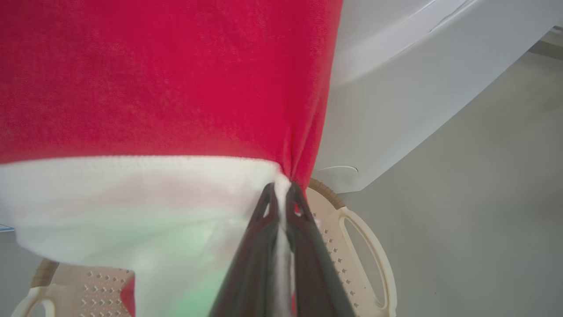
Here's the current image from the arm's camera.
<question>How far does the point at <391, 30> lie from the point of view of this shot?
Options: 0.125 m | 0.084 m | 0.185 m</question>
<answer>0.125 m</answer>
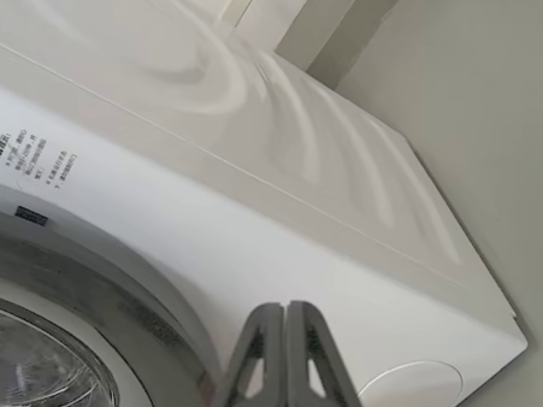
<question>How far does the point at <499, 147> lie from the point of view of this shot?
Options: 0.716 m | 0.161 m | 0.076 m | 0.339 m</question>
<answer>0.716 m</answer>
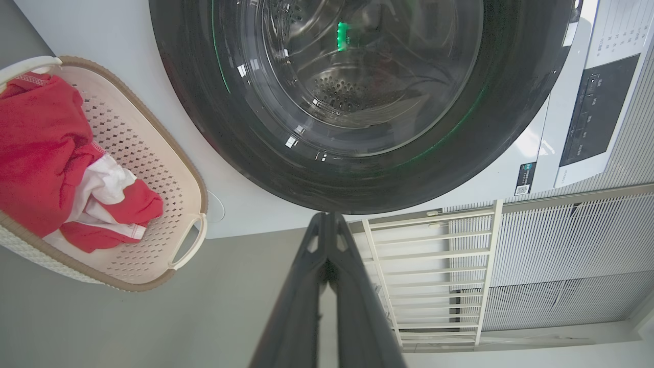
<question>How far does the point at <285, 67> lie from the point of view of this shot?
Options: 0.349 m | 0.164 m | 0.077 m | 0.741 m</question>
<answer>0.349 m</answer>
